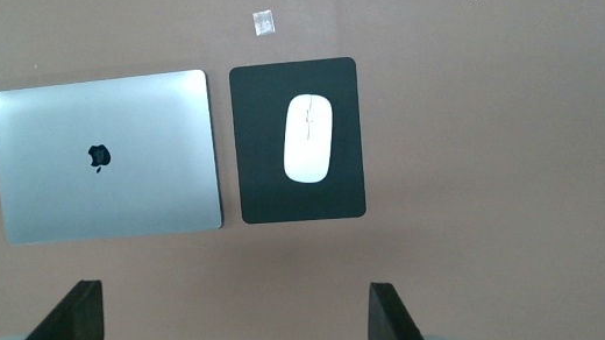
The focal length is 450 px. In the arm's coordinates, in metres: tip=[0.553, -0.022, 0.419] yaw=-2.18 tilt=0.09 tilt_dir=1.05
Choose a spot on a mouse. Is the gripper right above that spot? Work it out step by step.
Mouse: pixel (308, 139)
Where the gripper would land: (288, 139)
Error right in the image ≈ 0.026 m
Error up in the image ≈ 0.000 m
Image right, in the arm's axes = (cos(yaw), sin(yaw)) = (cos(-2.18), sin(-2.18)) = (-0.572, -0.820)
Image up, in the arm's axes = (-sin(yaw), cos(yaw)) = (0.820, -0.572)
Move = error right × image right + error up × image up = 0.026 × (-0.572, -0.820) + 0.000 × (0.820, -0.572) = (-0.015, -0.021) m
Target = tip + move = (0.553, -0.022) + (-0.015, -0.021) = (0.538, -0.043) m
Distance to move = √((-0.015)² + (-0.021)²) = 0.026 m
Lined up (within 0.02 m)? 0.026 ≥ 0.02, so no
